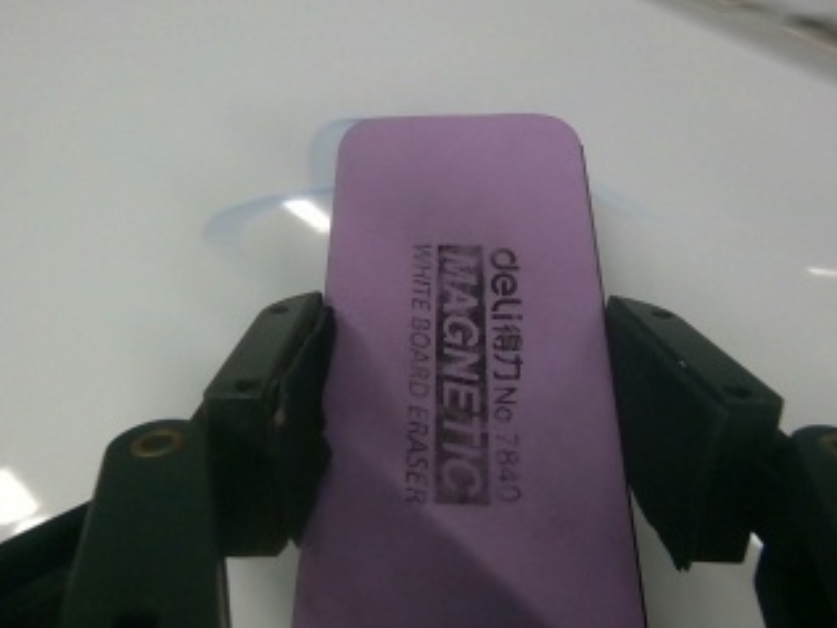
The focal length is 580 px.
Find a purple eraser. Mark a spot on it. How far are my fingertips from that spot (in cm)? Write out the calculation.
Where the fingertips would meet: pixel (451, 344), depth ≈ 11.2 cm
Purple eraser: pixel (471, 529), depth ≈ 7.6 cm
Ahead = object depth - fingertip depth = 7.6 - 11.2 = -3.6 cm
Right of the fingertips ≈ 0.0 cm
Down from the fingertips ≈ 2.3 cm
Straight-line distance = √(ahead² + right² + down²) = √((-3.6)² + 0.0² + 2.3²) = 4.3 cm
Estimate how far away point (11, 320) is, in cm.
13.5
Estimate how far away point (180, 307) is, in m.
0.135
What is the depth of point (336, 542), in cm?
7.7
